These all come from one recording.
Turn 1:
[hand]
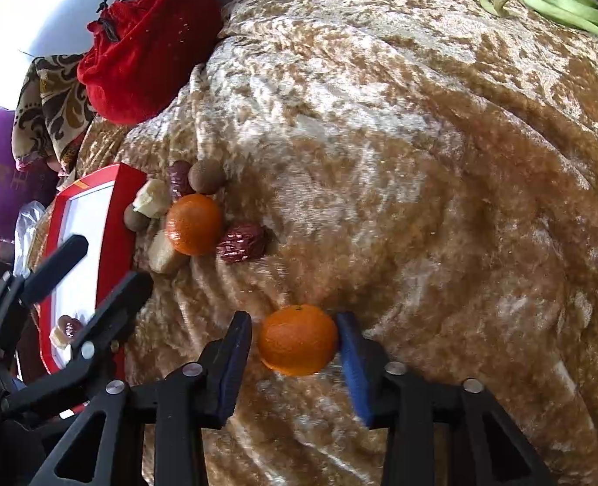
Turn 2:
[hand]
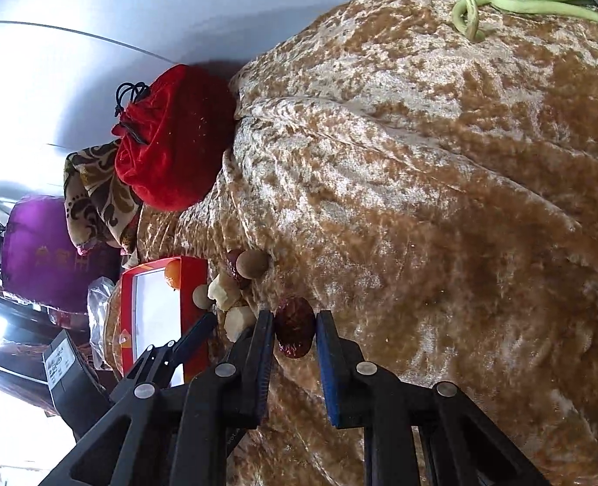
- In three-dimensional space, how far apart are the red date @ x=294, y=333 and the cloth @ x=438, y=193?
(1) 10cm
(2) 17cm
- 1
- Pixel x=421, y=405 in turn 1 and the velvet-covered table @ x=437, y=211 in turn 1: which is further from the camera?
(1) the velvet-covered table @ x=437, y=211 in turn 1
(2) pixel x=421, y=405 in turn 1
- 1
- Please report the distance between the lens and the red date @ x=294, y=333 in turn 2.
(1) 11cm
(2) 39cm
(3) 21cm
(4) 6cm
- 1
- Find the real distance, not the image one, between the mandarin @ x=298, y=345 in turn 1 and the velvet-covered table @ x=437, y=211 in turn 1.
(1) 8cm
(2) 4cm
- 1
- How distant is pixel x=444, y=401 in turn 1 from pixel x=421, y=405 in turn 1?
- 1cm
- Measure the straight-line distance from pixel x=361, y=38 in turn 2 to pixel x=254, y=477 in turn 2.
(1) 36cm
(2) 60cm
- 1
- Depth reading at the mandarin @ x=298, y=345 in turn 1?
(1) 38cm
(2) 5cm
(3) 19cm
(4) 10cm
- 4
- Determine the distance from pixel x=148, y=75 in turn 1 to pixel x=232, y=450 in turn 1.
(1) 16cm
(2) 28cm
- 2
